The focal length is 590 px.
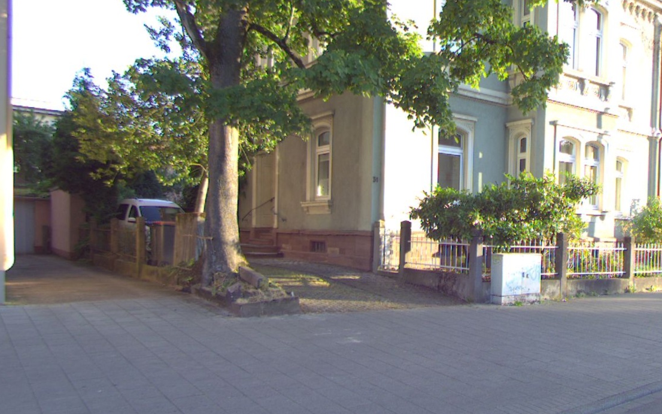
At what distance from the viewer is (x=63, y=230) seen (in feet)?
78.1

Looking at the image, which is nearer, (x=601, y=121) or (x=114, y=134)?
(x=114, y=134)

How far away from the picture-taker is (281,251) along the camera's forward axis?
18.3 meters

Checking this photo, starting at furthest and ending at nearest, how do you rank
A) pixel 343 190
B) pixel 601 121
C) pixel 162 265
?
1. pixel 601 121
2. pixel 343 190
3. pixel 162 265

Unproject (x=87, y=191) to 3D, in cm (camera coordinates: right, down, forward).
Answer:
(-807, -46, 2142)

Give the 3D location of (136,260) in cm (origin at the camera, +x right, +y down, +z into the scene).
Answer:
(-444, 122, 1455)

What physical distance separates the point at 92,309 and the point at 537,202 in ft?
26.0

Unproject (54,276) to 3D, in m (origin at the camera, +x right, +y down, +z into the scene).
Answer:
(-6.26, 1.57, 14.63)

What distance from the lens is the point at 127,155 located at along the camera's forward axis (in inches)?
549

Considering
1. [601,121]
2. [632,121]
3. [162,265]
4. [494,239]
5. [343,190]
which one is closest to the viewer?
[494,239]

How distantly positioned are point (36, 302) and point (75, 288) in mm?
2169

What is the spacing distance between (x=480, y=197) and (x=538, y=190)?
113 centimetres

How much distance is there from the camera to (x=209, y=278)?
33.8 ft

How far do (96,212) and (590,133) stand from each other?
15.9m

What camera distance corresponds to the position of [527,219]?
1132 cm

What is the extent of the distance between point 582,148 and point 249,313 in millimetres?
11769

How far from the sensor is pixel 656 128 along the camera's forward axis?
2041cm

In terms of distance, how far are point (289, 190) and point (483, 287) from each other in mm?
8487

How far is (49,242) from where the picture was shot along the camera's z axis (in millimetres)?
27291

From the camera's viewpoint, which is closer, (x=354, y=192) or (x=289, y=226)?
(x=354, y=192)

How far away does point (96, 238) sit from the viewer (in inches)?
818

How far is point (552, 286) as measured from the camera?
1214 cm

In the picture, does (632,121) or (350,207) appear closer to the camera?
(350,207)
